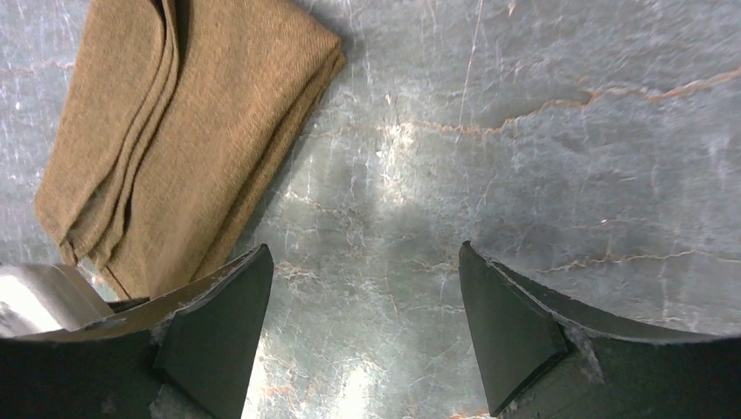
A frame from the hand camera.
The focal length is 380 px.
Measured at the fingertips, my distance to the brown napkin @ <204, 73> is 0.138m.
